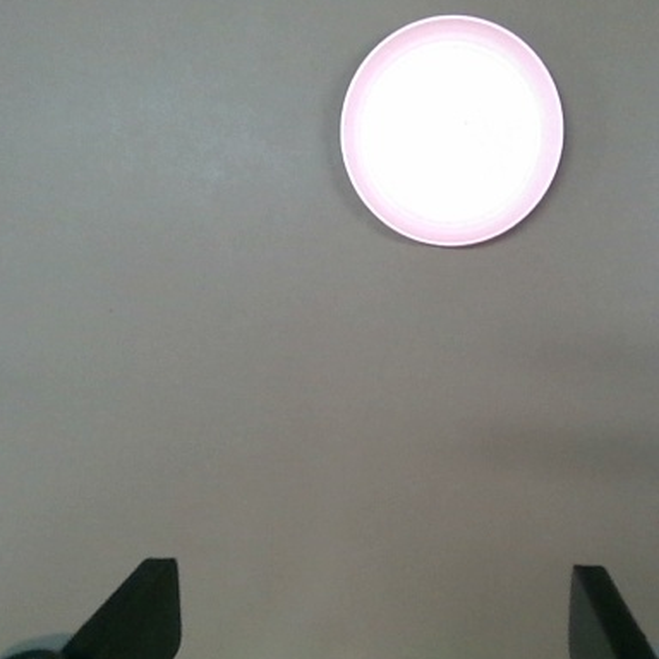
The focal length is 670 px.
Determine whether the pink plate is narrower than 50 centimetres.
Yes
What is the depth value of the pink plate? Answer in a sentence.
The estimated depth of the pink plate from the camera is 60.6 centimetres.
